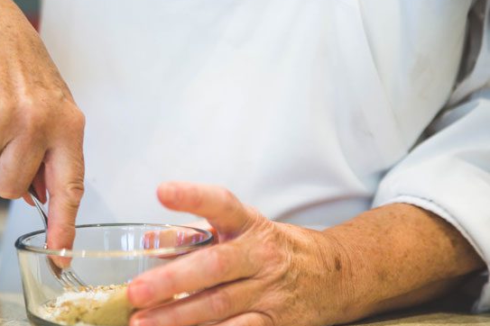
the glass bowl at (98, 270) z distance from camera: 63.2 cm
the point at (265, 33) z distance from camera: 82.9 cm
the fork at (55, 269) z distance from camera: 63.1 cm
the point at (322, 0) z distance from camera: 81.0 cm
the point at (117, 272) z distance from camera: 62.6 cm
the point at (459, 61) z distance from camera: 82.2 cm
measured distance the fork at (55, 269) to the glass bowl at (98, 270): 2.8 cm
